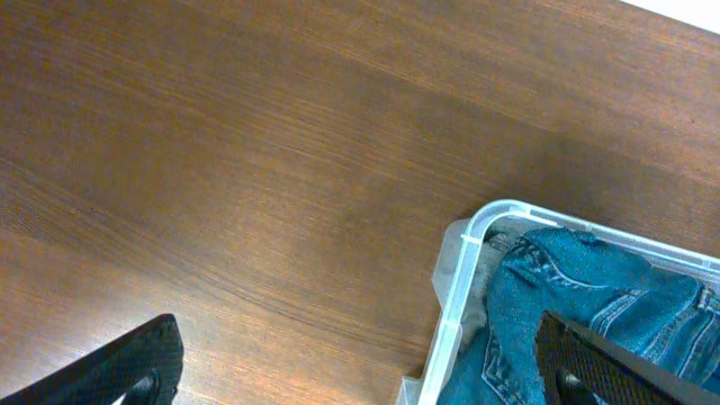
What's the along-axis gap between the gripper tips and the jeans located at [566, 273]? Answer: about 13 cm
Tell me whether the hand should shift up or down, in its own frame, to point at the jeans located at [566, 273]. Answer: down
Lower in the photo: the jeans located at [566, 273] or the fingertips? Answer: the fingertips
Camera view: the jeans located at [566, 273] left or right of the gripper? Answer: right
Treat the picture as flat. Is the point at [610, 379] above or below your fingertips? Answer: below
